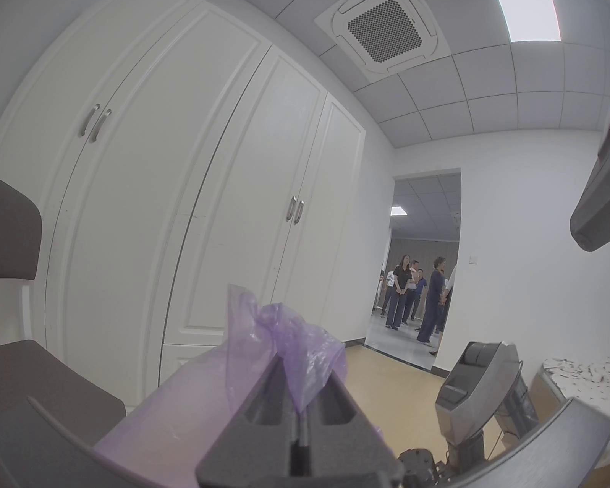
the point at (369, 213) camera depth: 2344mm
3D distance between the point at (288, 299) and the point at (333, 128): 918mm
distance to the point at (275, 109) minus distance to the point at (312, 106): -136mm
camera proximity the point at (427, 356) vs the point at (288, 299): The point at (288, 299)
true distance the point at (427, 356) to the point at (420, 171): 2561mm
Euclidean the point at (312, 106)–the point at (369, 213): 1668mm
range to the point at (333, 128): 994mm
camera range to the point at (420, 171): 2464mm
